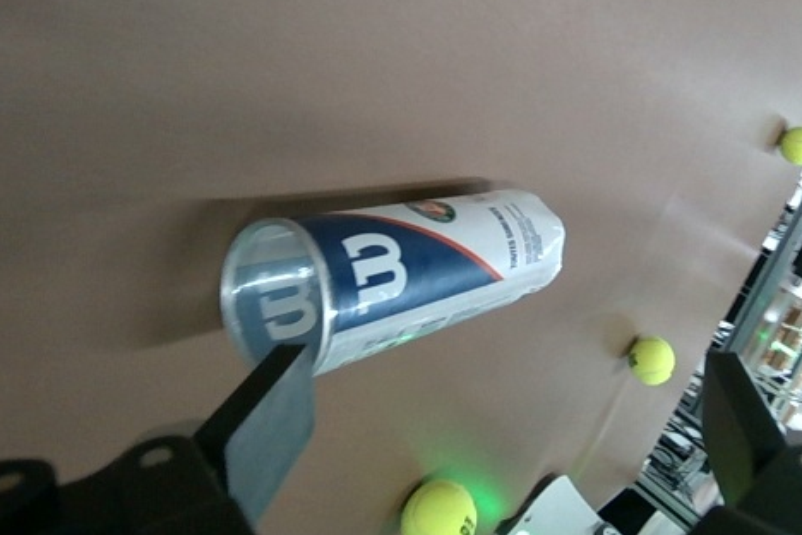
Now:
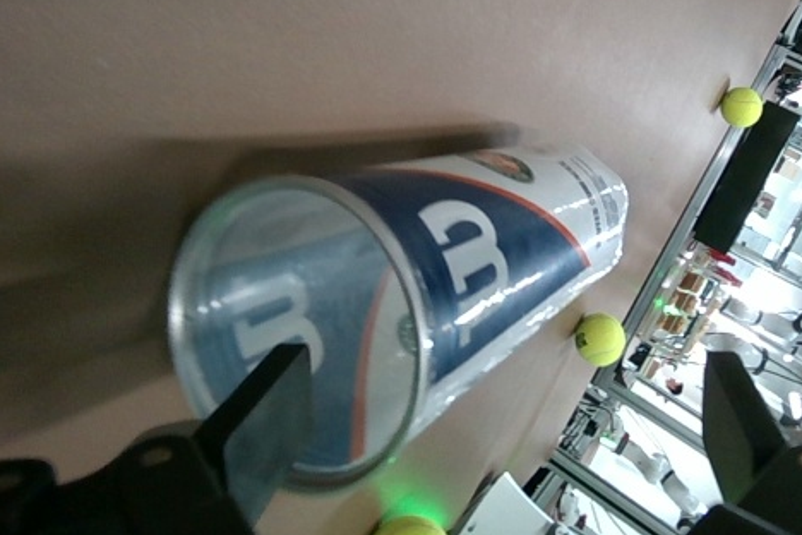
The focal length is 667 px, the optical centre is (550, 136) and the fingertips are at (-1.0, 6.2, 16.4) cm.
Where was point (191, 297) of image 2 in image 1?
[232, 284]
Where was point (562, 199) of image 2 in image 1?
[477, 234]
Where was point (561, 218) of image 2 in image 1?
[470, 247]
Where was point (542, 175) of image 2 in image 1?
[464, 217]
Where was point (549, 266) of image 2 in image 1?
[450, 276]
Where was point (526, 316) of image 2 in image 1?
[426, 305]
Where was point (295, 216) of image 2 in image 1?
[284, 239]
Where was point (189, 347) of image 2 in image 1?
[233, 311]
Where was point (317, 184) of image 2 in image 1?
[287, 222]
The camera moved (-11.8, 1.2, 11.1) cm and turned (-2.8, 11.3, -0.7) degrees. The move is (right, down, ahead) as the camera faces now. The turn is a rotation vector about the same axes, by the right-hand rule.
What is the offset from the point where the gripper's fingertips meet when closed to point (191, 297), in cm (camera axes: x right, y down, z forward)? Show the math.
Same point in image 1: (232, 284)
Lens distortion: small
Without the rotation = (232, 284) rotated by (2.8, -11.3, 0.7) degrees = (54, 261)
Parallax in x = 54 − 191 = -137 px
Pixels from centre = 54 − 550 = -496 px
Depth = (focal length × move right − pixels from centre × move ahead) ÷ parallax = (667 × (-11.8) − (-496) × 11.1) ÷ (-137) = (-7870.6 − (-5505.6)) ÷ (-137) = -2365 ÷ (-137) = 17.3 cm
Right of the camera ≈ -9.5 cm
Down from the camera ≈ 4.2 cm
From the fingertips = (right, down, depth) − fingertips = (-9.5, 4.2, 17.3) − (-1.0, 6.2, 16.4) = (-8.5, -2.0, 0.9) cm
Between the fingers? no
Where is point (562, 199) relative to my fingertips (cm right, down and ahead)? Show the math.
Same point in image 1: (477, 234)
Lens distortion: small
Without the rotation = (477, 234) rotated by (2.8, -11.3, 0.7) degrees = (339, 203)
Parallax in x = 339 − 562 = -223 px
Pixels from centre = 339 − 550 = -211 px
Depth = (focal length × move right − pixels from centre × move ahead) ÷ parallax = (667 × (-11.8) − (-211) × 11.1) ÷ (-223) = (-7870.6 − (-2342.1)) ÷ (-223) = -5528.5 ÷ (-223) = 24.8 cm
Right of the camera = (x − centre x) × depth ÷ focal length = (562 − 550) × 24.8 ÷ 667 = 0.4 cm
Down from the camera = (y − centre y) × depth ÷ focal length = (199 − 136) × 24.8 ÷ 667 = 2.3 cm
From the fingertips = (right, down, depth) − fingertips = (0.4, 2.3, 24.8) − (-1.0, 6.2, 16.4) = (1.4, -3.9, 8.4) cm
Between the fingers? no
